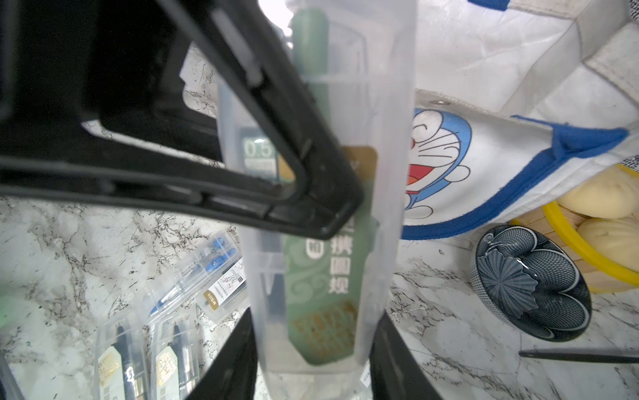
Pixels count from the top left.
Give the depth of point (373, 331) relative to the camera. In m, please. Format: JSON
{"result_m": 0.075}

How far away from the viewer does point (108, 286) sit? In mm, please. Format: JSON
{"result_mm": 288}

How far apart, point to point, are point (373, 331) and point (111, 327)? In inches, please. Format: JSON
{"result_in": 13.1}

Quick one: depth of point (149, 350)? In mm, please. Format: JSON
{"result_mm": 259}

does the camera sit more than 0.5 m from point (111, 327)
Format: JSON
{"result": false}

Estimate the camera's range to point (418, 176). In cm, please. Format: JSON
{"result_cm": 22.3}

